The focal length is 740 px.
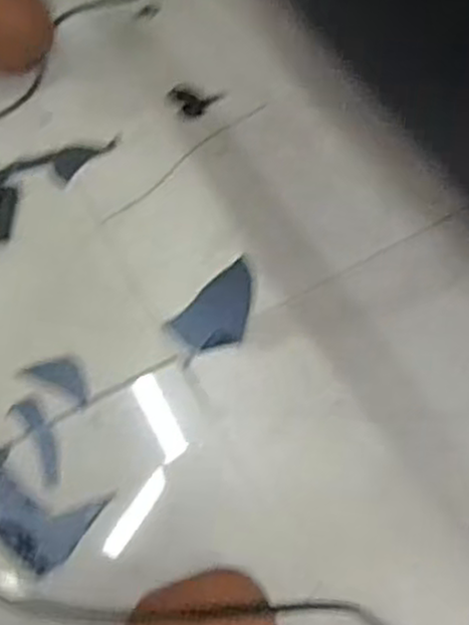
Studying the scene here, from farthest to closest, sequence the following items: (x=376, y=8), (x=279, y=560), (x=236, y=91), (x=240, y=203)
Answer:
(x=236, y=91) → (x=240, y=203) → (x=279, y=560) → (x=376, y=8)

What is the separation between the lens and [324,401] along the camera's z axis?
0.810 meters

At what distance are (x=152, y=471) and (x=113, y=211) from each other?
37.0cm

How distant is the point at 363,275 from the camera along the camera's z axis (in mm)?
876

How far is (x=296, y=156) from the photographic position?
3.332ft

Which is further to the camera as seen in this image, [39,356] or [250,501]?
[39,356]

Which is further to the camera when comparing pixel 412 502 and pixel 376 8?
pixel 412 502

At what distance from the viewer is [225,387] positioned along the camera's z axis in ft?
2.761

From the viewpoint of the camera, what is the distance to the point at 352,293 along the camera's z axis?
34.19 inches

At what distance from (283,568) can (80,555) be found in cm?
20.3

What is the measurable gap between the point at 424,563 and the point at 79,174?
2.149 ft

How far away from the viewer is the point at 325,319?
86.2cm

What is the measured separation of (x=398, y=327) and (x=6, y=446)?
44.9 centimetres

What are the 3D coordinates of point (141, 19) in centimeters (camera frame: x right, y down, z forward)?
(-14.6, -46.6, 119.1)

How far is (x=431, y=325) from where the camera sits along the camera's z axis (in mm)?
832

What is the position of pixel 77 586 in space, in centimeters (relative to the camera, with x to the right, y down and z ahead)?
(-15.1, 26.6, 74.7)

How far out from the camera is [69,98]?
109.1cm

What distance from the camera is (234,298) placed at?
91.1 cm

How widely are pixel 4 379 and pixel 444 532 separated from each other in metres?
0.517

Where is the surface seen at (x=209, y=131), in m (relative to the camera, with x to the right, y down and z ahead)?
(-0.034, -0.261, 1.071)

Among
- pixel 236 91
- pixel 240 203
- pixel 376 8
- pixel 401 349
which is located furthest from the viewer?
pixel 236 91

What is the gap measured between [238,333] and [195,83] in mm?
438

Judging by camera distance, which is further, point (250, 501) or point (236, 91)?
point (236, 91)
